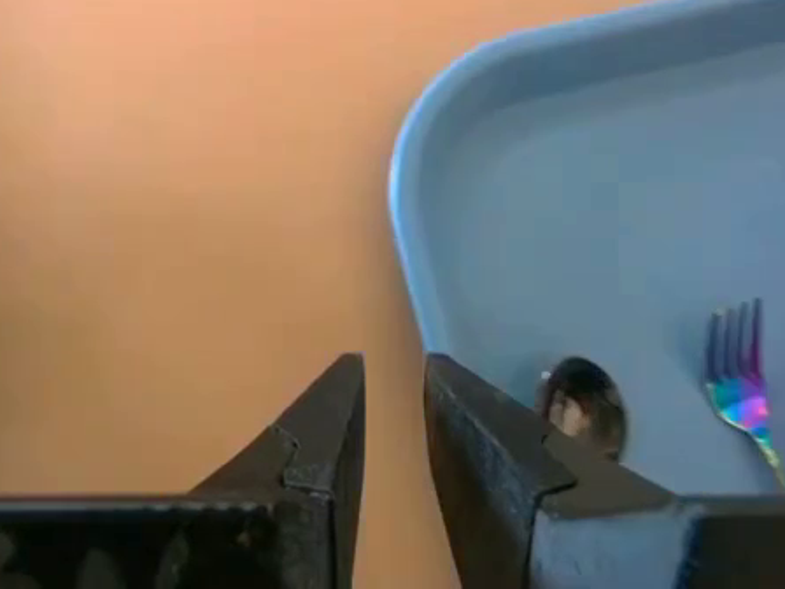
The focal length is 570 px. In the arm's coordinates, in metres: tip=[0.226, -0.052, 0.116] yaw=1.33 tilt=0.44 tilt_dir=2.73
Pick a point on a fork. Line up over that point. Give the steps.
Fork: pixel (733, 377)
Spot straight below the gripper: (346, 351)
Offset right in the picture ≈ 0.156 m
Offset up in the picture ≈ -0.012 m
Picture right, in the arm's axes = (cos(yaw), sin(yaw)) = (cos(1.33), sin(1.33)) = (0.238, 0.971)
Picture up, in the arm's axes = (-sin(yaw), cos(yaw)) = (-0.971, 0.238)
Move = offset right × picture right + offset up × picture up = 0.156 × (0.238, 0.971) + (-0.012) × (-0.971, 0.238) = (0.049, 0.149) m
New position = tip + move = (0.226, -0.052) + (0.049, 0.149) = (0.275, 0.097) m
Distance to move = √(0.049² + 0.149²) = 0.157 m
Lined up to begin with (within 0.02 m)? 0.157 ≥ 0.02, so no
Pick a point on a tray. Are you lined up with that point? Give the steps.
Tray: pixel (643, 177)
Spot straight below the gripper: (346, 351)
Offset right in the picture ≈ 0.125 m
Offset up in the picture ≈ 0.072 m
Picture right, in the arm's axes = (cos(yaw), sin(yaw)) = (cos(1.33), sin(1.33)) = (0.238, 0.971)
Picture up, in the arm's axes = (-sin(yaw), cos(yaw)) = (-0.971, 0.238)
Move = offset right × picture right + offset up × picture up = 0.125 × (0.238, 0.971) + 0.072 × (-0.971, 0.238) = (-0.040, 0.139) m
New position = tip + move = (0.226, -0.052) + (-0.040, 0.139) = (0.186, 0.087) m
Distance to move = √((-0.040)² + 0.139²) = 0.145 m
Lined up (within 0.02 m)? 0.145 ≥ 0.02, so no
